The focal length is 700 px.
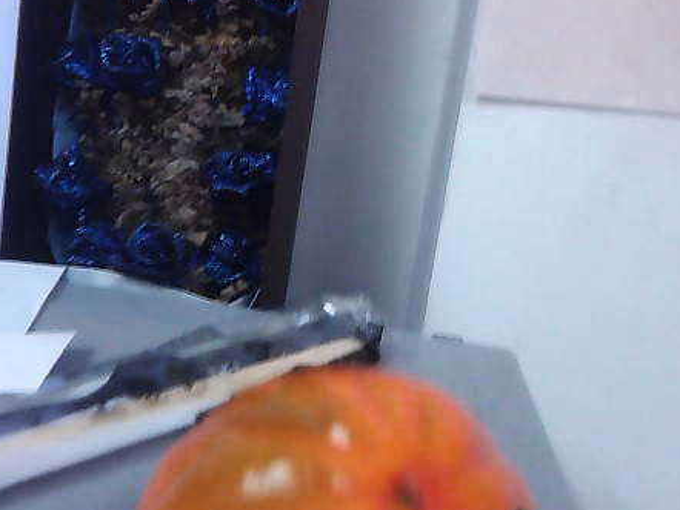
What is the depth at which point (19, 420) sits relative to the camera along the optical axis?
21.8 centimetres

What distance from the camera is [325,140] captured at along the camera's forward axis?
644 mm

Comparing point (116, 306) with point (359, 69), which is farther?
point (359, 69)

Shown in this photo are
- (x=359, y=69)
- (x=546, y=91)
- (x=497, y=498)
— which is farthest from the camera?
(x=359, y=69)

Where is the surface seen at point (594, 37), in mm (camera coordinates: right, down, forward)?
(152, -130, 427)

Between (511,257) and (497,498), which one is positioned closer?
(497,498)

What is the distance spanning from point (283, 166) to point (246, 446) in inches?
16.24

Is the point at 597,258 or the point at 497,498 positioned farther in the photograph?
the point at 597,258

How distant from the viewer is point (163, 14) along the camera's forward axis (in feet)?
1.794

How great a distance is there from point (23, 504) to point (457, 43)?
0.525 metres

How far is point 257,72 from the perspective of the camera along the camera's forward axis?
0.546 meters

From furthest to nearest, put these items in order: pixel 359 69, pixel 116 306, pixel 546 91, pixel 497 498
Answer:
1. pixel 359 69
2. pixel 546 91
3. pixel 116 306
4. pixel 497 498

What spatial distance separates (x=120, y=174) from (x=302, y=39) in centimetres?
17.5

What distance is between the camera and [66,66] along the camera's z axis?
0.540 metres

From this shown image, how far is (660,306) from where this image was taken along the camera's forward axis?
0.469 metres

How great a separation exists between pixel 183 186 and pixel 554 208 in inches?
10.60

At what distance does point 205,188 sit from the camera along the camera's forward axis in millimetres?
530

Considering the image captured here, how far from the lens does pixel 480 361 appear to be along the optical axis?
0.339 meters

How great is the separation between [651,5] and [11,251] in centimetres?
46.3

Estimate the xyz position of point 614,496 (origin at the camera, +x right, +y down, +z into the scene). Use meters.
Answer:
(0.192, 0.170, 0.506)

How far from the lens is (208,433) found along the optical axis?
128 mm

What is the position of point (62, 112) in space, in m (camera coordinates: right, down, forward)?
(-0.220, -0.113, 0.546)

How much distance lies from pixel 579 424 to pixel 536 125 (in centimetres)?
20.9
